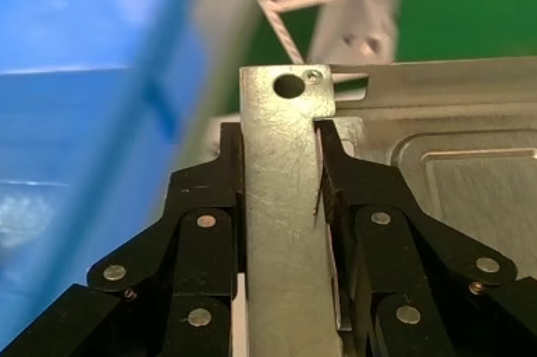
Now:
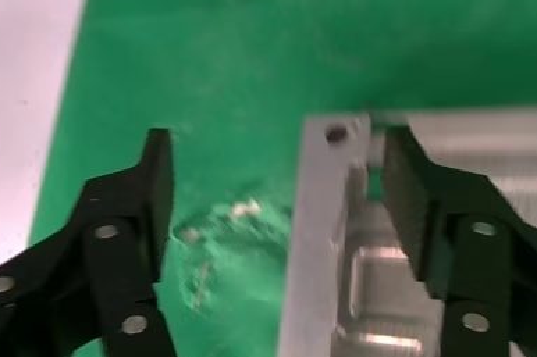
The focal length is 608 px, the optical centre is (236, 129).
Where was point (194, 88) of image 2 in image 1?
out of view
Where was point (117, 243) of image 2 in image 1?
on the gripper
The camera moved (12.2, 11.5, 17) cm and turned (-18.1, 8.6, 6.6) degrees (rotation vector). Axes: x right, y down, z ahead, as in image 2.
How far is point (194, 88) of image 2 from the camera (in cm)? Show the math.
Match in image 1: out of view, so can't triangulate
Estimated depth ~ 27.8 cm
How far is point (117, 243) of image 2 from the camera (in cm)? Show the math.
Match in image 1: it moves with the camera, so can't triangulate
Estimated depth ~ 11.3 cm
